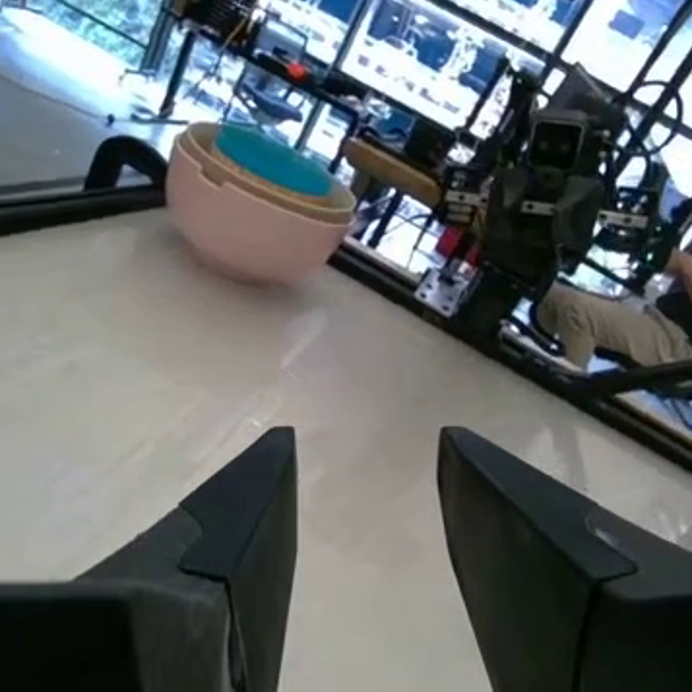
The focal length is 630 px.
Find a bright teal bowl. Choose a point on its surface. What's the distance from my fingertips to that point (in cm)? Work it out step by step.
Where the fingertips would meet: at (368, 459), depth ≈ 11.0 cm
Bright teal bowl: at (254, 152), depth ≈ 59.8 cm
Ahead = object depth - fingertip depth = 59.8 - 11.0 = 48.8 cm
Right of the fingertips ≈ -6.3 cm
Down from the fingertips ≈ -20.7 cm
Distance = sqrt(ahead^2 + right^2 + down^2) = sqrt(48.8^2 + (-6.3)^2 + (-20.7)^2) = 53.4 cm
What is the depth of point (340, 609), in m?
0.31
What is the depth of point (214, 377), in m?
0.43
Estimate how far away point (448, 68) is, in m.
3.50
